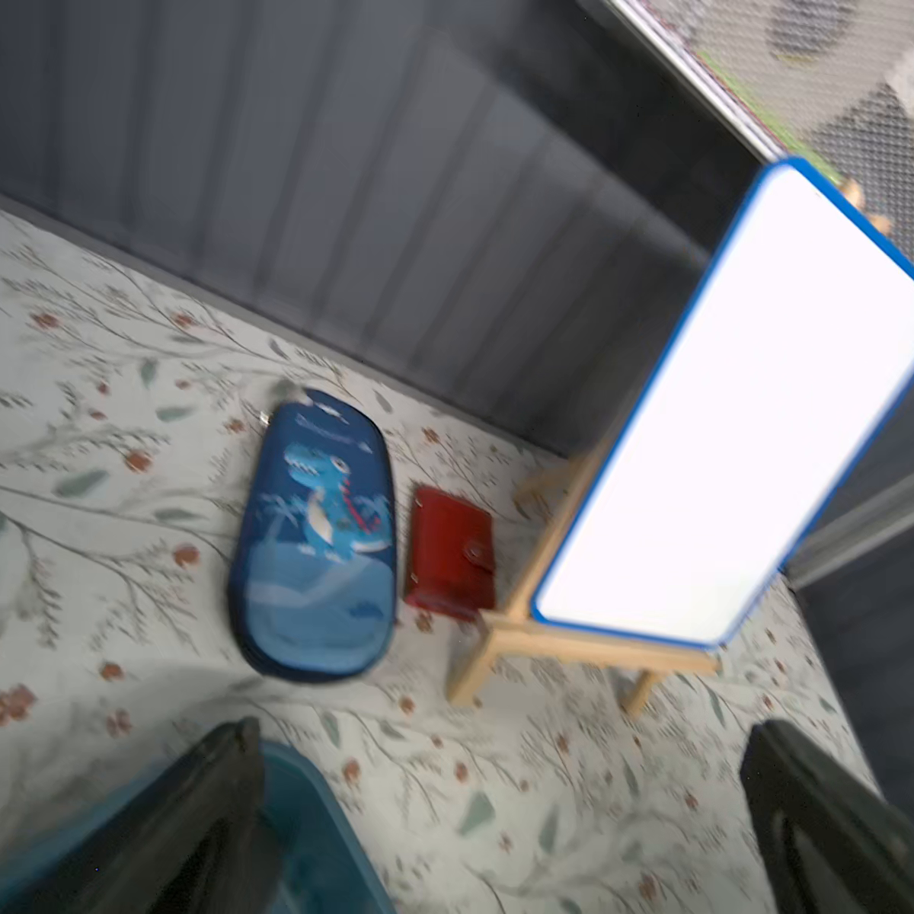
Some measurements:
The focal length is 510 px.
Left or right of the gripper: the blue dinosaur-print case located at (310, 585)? Left.
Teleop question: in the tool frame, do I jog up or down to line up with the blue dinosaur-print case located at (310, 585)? Down.
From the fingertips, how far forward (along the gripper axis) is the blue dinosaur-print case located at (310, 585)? About 7.8 in.
